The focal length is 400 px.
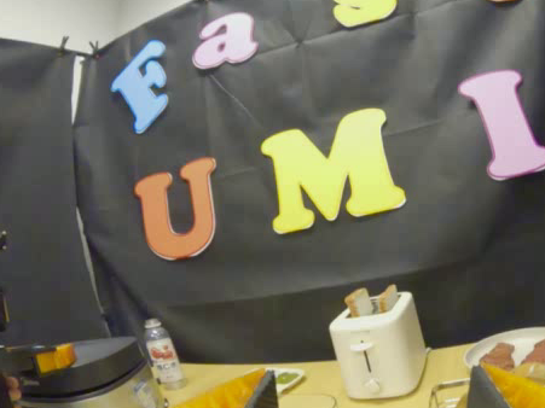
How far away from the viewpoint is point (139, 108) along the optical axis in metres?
1.33

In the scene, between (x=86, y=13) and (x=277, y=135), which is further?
(x=86, y=13)

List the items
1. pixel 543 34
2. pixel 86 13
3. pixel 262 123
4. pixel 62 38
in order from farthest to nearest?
pixel 86 13 → pixel 62 38 → pixel 262 123 → pixel 543 34

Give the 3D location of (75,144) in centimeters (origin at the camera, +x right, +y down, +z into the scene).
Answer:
(-79.3, -26.7, 139.1)

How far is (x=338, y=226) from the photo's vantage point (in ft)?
3.28

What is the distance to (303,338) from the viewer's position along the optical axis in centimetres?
100.3

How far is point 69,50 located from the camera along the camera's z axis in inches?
57.55

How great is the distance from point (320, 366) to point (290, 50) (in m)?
1.00

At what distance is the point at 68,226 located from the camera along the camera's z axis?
127.2cm

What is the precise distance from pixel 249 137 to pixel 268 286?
491mm

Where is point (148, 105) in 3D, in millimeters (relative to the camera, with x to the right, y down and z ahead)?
(-460, -394, 1316)

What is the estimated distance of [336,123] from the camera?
3.387 ft

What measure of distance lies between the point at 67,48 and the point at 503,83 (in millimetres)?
1701

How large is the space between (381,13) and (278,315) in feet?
3.38

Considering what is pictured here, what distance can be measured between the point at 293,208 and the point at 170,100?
626 mm

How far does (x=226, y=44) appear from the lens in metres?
1.21

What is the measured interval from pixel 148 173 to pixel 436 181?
0.91 metres

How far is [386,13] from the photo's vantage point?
0.99 metres

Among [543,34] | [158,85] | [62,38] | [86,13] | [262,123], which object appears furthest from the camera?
[86,13]

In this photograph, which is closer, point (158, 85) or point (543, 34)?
point (543, 34)

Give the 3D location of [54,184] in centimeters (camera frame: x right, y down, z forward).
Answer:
(-81.5, -9.0, 128.2)

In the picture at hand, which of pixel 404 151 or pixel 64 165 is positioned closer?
pixel 404 151

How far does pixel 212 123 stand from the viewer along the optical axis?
1.20m
